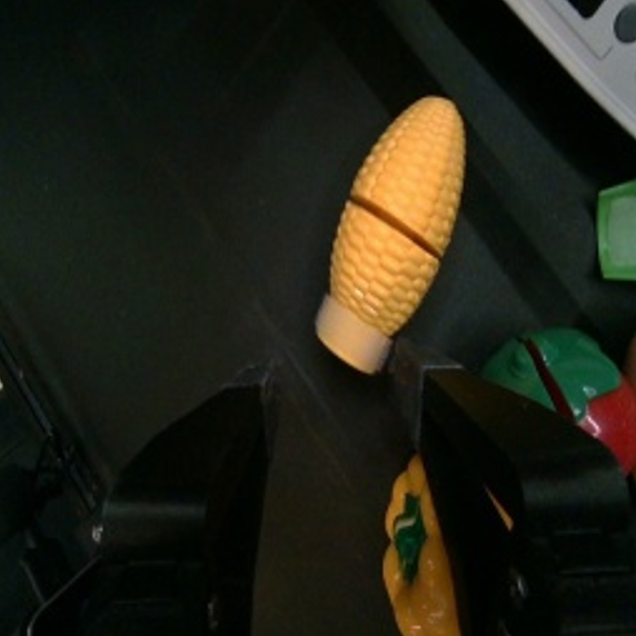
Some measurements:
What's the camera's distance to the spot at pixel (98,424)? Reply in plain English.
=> Somewhere near 0.203m.
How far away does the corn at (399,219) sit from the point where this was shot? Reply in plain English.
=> I'd estimate 0.144m.
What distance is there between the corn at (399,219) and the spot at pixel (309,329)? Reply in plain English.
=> The distance is about 0.061m.
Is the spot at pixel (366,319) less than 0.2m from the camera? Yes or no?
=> yes
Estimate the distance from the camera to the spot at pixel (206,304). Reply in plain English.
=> The spot at pixel (206,304) sits about 0.194m away.
